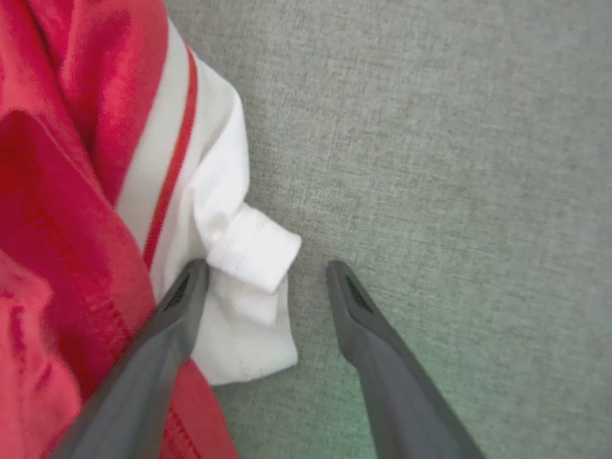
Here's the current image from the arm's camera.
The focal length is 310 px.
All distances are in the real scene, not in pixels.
How far would I have to move to get from the spot at column 463, row 329 to the spot at column 315, row 257 in a straight line?
2.0 inches
Checking: how far is the spot at column 445, row 284 from my camera right now?
4.0 inches
How far does the spot at column 343, row 240 lie from the point of view of this shot?
3.9 inches
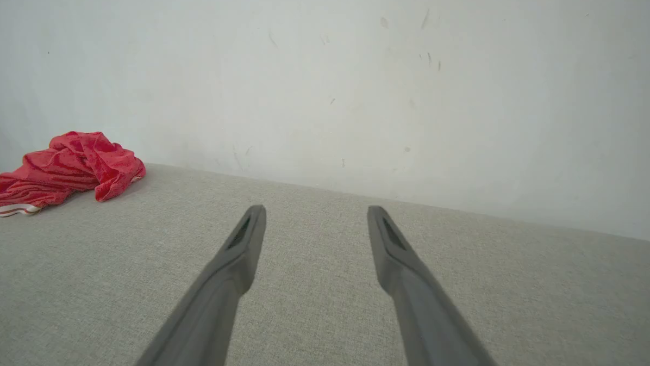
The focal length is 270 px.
How far would I have to move to get from the spot at column 114, row 159 to the spot at column 163, row 189 in a straight line?
3.7 inches
Checking: how far is the spot at column 540, row 272 from my camera right now?
11.9 inches
How far does the spot at column 163, row 189 lie from the point of view of this shot?
17.0 inches
